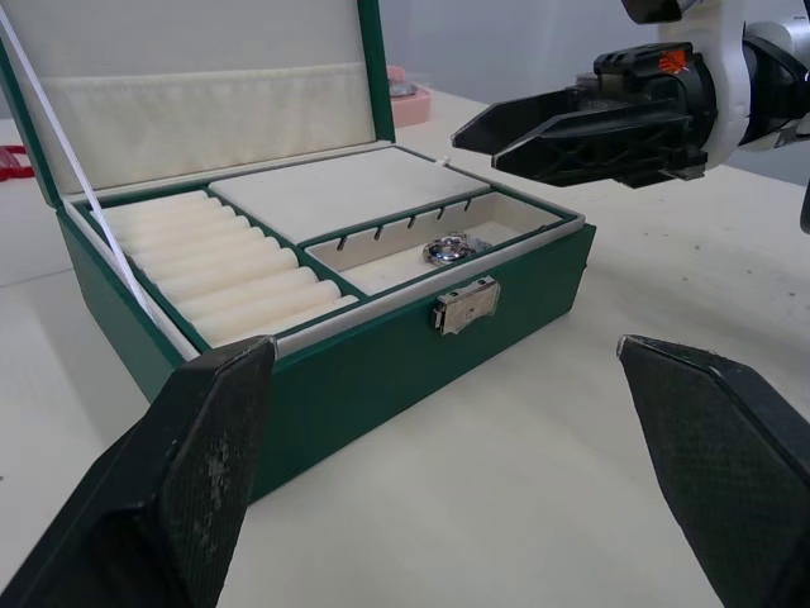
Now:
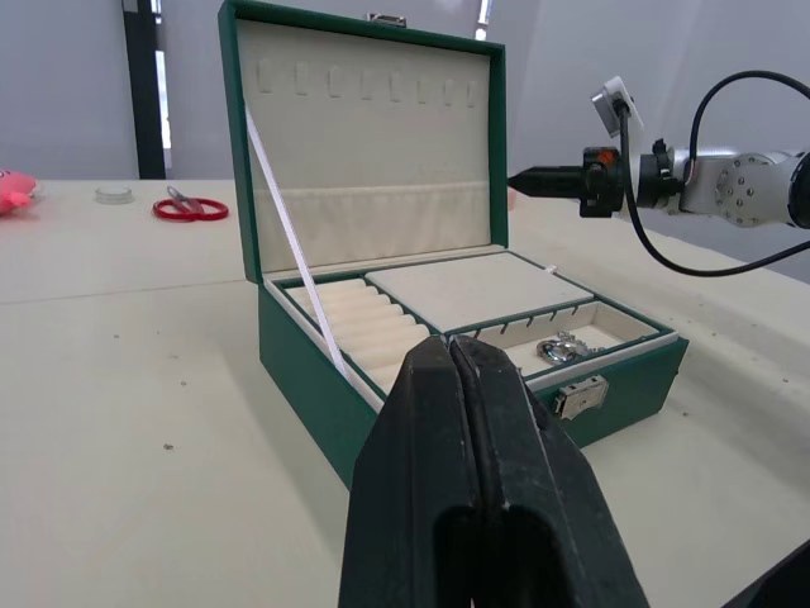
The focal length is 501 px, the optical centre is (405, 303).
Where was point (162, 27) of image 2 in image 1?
out of view
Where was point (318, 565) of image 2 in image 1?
out of view
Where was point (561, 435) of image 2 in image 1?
on the gripper
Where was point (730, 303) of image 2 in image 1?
[692, 203]
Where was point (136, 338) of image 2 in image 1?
out of view
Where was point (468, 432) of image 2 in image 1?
on the gripper
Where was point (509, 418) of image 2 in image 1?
on the gripper
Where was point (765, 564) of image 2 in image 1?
out of view
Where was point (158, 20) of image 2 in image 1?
out of view
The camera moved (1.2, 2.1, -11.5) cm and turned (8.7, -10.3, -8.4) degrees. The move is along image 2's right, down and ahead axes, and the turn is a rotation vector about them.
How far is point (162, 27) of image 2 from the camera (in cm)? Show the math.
Same point in image 1: out of view, so can't triangulate
Depth ≈ 106.5 cm
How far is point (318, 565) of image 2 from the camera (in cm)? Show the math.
Same point in image 1: out of view, so can't triangulate
Depth ≈ 21.5 cm
